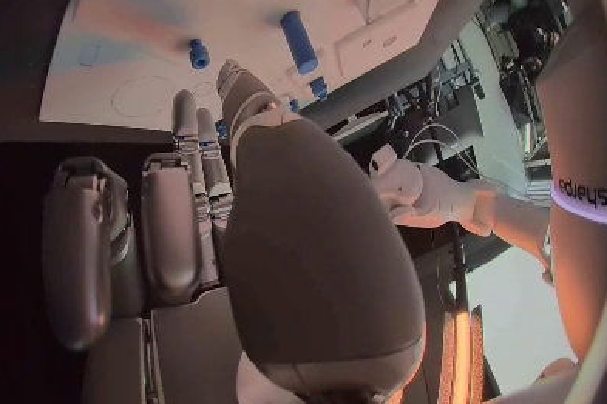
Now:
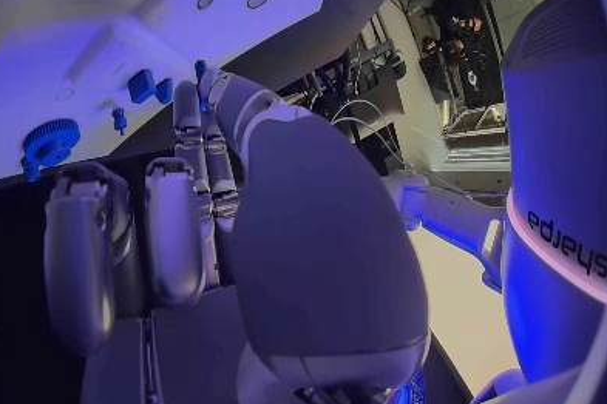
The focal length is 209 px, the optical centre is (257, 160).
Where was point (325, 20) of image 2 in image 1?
[416, 51]
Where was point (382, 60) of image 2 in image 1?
[461, 81]
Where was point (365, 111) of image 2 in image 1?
[446, 135]
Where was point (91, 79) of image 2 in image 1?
[294, 76]
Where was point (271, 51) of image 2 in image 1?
[379, 73]
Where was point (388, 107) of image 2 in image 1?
[467, 129]
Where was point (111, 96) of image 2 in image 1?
[293, 90]
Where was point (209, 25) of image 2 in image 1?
[360, 55]
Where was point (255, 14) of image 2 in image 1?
[382, 50]
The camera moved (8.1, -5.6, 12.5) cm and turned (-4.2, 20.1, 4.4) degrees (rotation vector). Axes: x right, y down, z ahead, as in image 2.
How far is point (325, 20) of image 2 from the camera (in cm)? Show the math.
In image 1: (416, 51)
Lens distortion: too large to triangulate
Estimated depth ~ 29.5 cm
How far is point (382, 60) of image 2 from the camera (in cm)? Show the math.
In image 1: (461, 81)
Lens distortion: too large to triangulate
Estimated depth ~ 132.8 cm
